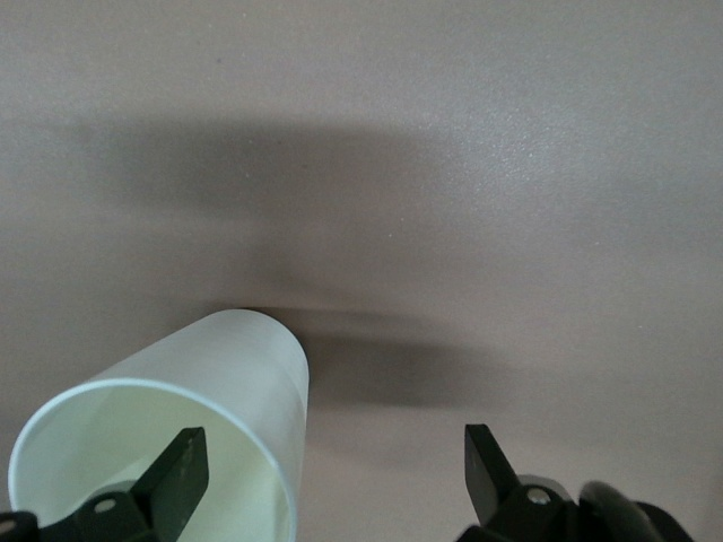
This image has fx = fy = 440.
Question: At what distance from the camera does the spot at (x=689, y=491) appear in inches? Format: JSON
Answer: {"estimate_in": 7.7}

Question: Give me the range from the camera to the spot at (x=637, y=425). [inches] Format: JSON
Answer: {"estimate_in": 7.4}

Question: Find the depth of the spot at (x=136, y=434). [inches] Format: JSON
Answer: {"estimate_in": 6.2}

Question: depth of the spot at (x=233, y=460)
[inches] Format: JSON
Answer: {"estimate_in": 6.7}

